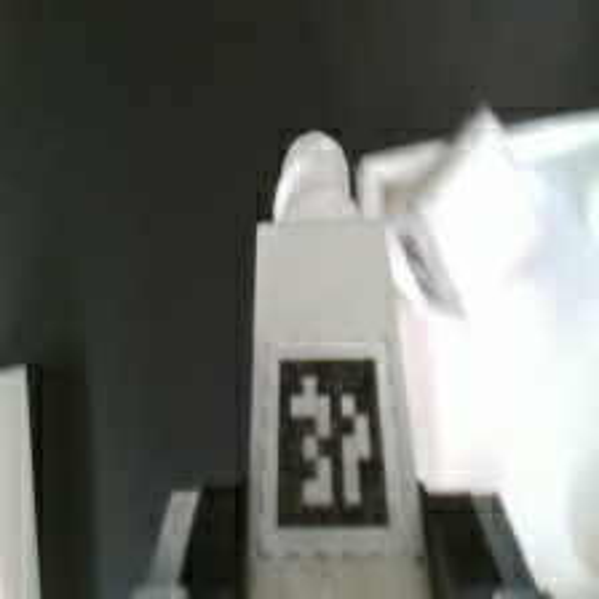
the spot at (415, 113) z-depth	23.7cm
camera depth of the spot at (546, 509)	23.3cm
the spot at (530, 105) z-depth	23.7cm
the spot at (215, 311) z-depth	23.7cm
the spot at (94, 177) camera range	23.7cm
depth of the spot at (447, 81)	23.7cm
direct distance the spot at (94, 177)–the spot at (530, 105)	24.4cm
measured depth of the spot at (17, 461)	23.2cm
